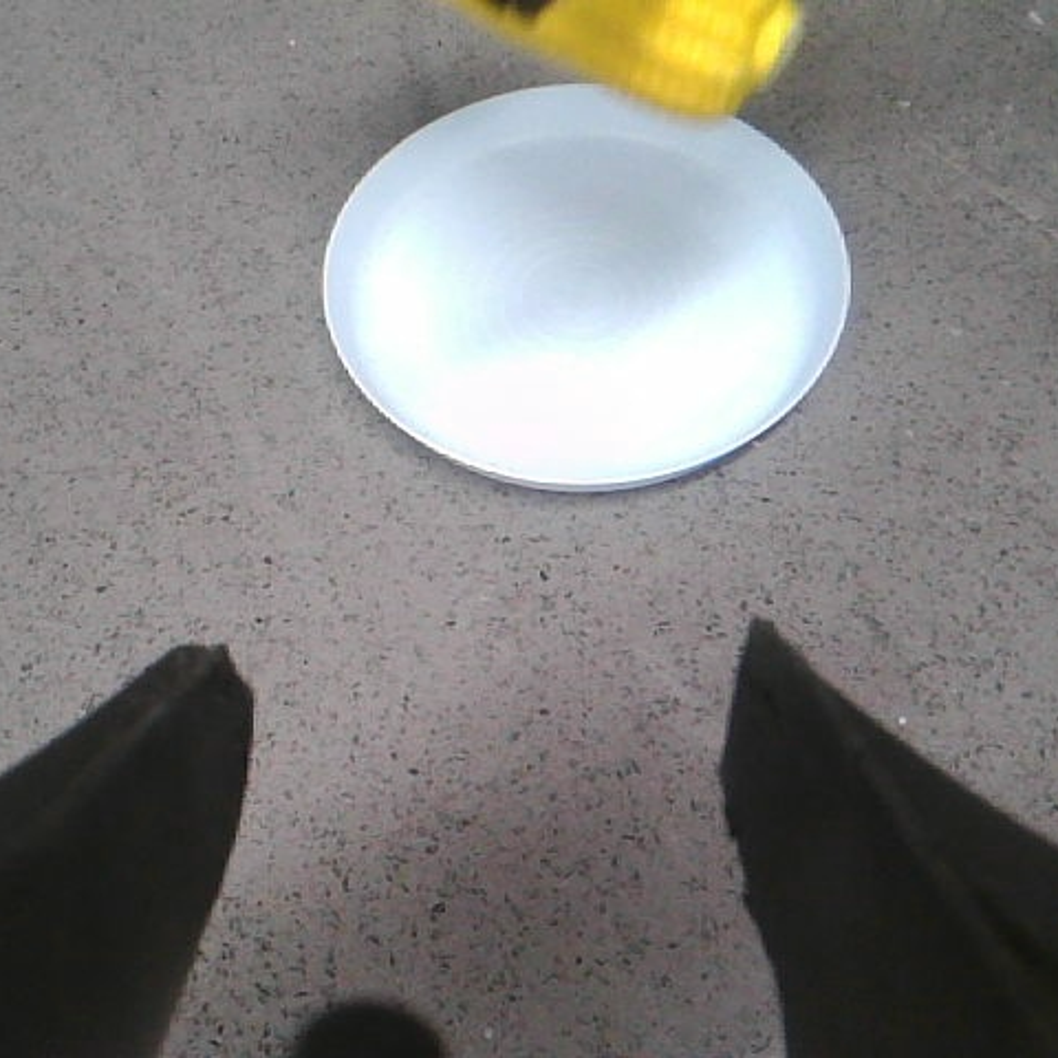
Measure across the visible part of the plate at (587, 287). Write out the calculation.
Physical size ≈ 18.0 cm
Edges: (333, 234), (834, 348)
Size in the image = √((834 - 333)² + (348 - 234)²) = 514 px
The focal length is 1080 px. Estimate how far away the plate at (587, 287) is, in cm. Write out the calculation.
Distance = focal length · physical size / size in the image = 1080 · 18.0 / 514 = 37.8 cm
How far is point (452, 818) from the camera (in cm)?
30.3
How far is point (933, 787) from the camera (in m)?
0.09
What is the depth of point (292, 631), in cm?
33.6
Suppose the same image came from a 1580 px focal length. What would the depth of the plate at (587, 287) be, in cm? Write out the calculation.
Distance = focal length · physical size / size in the image = 1580 · 18.0 / 514 = 55.3 cm
